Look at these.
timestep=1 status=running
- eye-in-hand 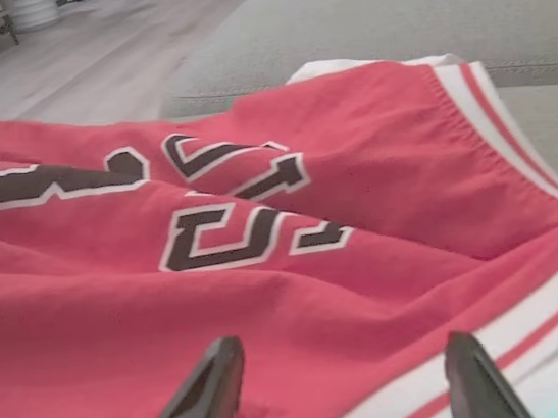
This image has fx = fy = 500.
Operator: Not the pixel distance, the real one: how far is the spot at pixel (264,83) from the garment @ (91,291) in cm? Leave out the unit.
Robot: 41.1
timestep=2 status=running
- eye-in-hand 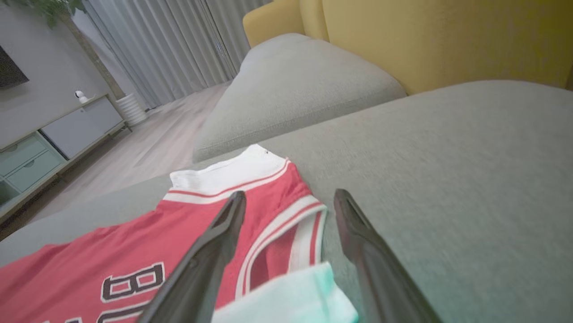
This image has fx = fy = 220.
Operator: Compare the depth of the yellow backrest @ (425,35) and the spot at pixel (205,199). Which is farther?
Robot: yellow backrest @ (425,35)
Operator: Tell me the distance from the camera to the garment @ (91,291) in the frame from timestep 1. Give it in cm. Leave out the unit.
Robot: 14.7
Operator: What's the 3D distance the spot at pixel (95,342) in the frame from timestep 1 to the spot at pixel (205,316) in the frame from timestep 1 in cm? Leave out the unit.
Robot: 3.2
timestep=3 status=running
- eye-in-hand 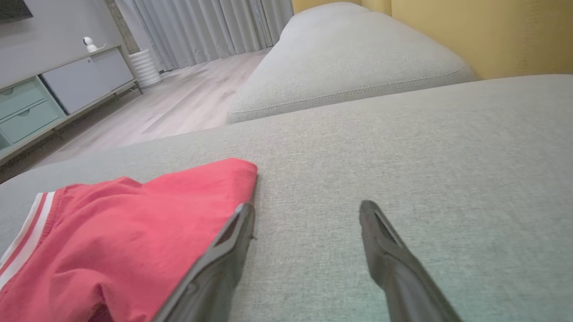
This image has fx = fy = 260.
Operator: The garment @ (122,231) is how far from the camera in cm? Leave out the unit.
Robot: 16.6
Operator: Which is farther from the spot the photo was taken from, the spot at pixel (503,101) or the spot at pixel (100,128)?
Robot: spot at pixel (100,128)
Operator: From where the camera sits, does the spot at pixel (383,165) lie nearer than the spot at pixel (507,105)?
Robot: yes
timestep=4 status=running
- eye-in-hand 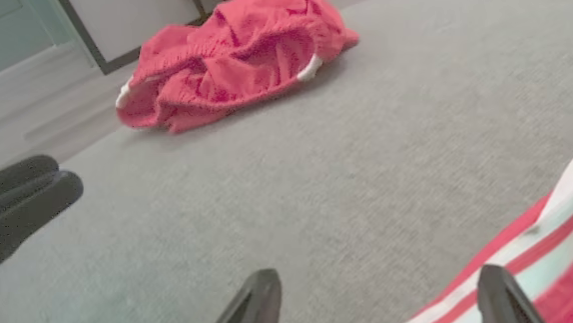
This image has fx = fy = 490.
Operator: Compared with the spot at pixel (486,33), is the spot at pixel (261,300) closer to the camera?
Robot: yes
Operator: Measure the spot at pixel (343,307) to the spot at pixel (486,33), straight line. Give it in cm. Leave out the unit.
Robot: 24.1
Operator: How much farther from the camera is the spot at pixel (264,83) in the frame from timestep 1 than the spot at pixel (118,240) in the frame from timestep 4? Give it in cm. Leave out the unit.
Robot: 22.6
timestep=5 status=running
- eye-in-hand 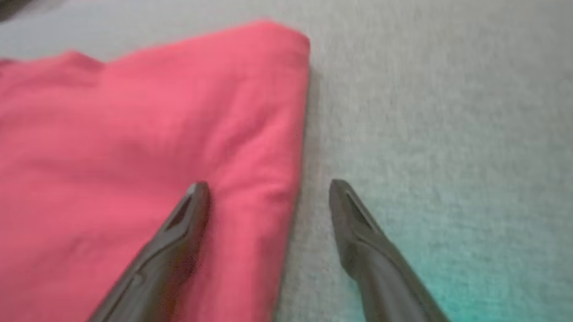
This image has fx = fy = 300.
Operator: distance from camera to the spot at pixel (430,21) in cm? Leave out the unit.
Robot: 18.5
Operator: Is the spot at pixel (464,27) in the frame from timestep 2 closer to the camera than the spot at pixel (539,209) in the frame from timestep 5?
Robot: no
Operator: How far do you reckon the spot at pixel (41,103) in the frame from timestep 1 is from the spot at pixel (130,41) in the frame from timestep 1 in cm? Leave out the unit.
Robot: 73.0
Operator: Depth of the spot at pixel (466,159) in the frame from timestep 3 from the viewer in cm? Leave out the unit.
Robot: 20.2
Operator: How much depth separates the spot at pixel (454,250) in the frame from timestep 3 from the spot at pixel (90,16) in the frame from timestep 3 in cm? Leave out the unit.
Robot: 266.5
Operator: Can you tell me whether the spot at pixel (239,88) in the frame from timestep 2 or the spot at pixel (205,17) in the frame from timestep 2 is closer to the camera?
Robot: spot at pixel (239,88) in the frame from timestep 2
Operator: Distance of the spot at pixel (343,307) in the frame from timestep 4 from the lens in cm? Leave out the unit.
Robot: 18.1
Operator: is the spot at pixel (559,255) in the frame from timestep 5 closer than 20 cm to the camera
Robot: yes
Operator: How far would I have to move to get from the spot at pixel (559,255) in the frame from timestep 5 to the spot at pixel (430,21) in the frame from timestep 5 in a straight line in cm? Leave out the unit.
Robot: 14.6
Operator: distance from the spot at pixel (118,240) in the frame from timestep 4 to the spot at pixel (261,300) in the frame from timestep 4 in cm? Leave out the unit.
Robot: 22.8
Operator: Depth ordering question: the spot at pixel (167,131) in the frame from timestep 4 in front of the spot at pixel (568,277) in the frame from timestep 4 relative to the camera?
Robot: no
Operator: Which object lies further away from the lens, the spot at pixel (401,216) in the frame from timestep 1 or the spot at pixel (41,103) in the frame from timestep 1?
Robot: spot at pixel (41,103) in the frame from timestep 1
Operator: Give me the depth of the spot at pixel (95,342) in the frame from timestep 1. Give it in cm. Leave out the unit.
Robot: 14.4
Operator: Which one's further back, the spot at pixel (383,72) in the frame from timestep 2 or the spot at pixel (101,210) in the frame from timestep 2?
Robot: spot at pixel (383,72) in the frame from timestep 2
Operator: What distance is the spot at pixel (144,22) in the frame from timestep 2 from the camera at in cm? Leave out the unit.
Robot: 290.4
